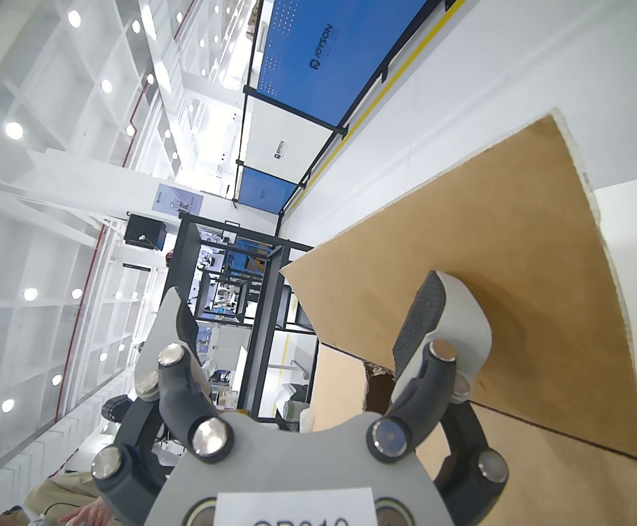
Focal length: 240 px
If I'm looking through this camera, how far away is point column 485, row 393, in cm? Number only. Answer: 11.9
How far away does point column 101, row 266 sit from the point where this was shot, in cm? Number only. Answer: 408.3
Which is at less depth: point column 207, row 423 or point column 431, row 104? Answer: point column 207, row 423
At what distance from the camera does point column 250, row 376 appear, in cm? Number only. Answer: 94.8
